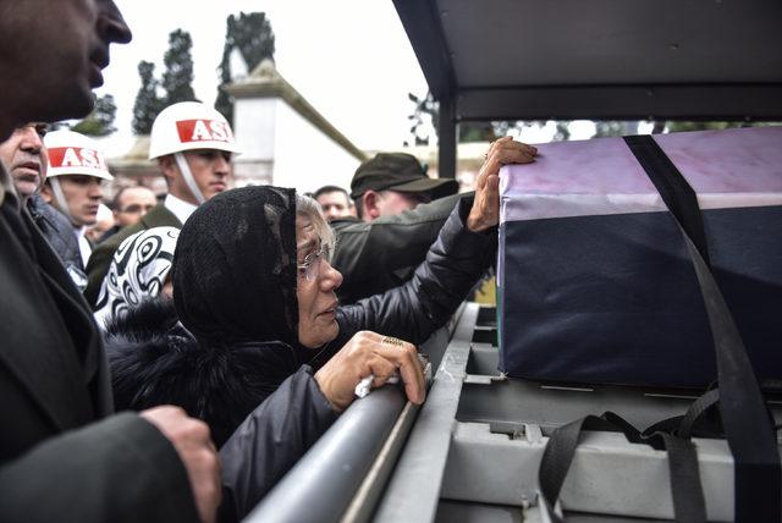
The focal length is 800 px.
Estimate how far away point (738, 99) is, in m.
2.371
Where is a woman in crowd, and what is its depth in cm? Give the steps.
Location: (287, 312)
Endpoints: (115, 400), (533, 154)
Apparent size = sqrt((533 - 115)**2 + (400 - 154)**2) = 485 px
Actual size ~ 96.3 cm
Distance = focal length * actual size / apparent size = 800 * 96.3 / 485 = 158.8 cm
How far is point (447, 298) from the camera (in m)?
1.935
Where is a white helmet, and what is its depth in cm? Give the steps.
Location: (190, 130)
Endpoints: (152, 132), (230, 128)
Apparent size = sqrt((230 - 152)**2 + (132 - 128)**2) = 78 px
Actual size ~ 26.8 cm
Distance = focal length * actual size / apparent size = 800 * 26.8 / 78 = 274.9 cm
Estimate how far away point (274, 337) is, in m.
1.614
